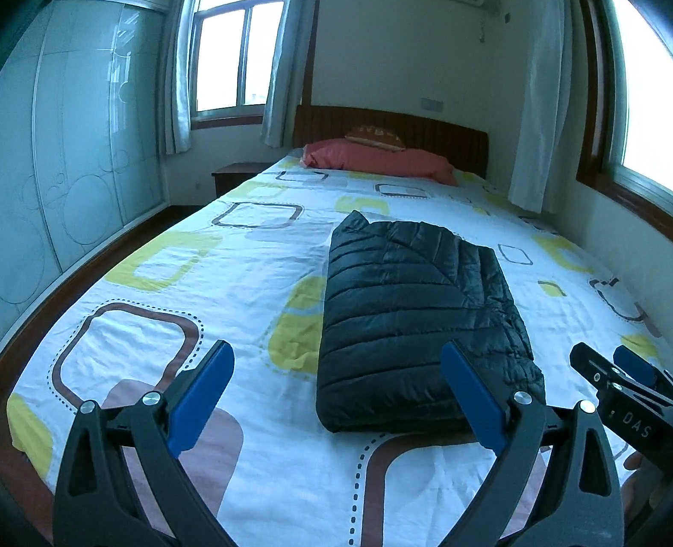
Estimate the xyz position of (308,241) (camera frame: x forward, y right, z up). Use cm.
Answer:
(58.4, -6.4, 7.3)

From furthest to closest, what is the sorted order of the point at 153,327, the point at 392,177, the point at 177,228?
the point at 392,177 > the point at 177,228 > the point at 153,327

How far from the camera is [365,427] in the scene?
0.793 feet

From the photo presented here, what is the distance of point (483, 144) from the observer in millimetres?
1507

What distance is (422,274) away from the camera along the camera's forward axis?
0.33m

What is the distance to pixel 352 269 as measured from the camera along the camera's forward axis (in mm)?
355

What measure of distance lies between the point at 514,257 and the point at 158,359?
2.624 feet

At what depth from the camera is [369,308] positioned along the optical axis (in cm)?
28.7

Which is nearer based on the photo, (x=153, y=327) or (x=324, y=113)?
(x=153, y=327)

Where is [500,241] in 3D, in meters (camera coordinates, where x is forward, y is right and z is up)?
(0.670, 0.492, 0.095)

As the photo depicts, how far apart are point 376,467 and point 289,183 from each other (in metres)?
1.01

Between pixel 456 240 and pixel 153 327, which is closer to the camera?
pixel 153 327

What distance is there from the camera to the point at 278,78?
1374 millimetres

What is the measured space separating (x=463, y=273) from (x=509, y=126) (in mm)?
1630

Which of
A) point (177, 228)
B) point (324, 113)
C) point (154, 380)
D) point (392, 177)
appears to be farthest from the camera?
point (324, 113)

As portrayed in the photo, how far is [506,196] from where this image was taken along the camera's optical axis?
1.24 meters

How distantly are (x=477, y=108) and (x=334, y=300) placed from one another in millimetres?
1970

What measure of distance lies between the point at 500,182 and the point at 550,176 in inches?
29.99

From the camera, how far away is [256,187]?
950 mm

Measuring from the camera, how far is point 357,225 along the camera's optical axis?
1.553ft

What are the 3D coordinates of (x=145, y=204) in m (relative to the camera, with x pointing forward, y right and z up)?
(1.797, -1.700, 0.610)

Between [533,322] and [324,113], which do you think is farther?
[324,113]

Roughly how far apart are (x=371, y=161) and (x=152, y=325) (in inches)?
50.50
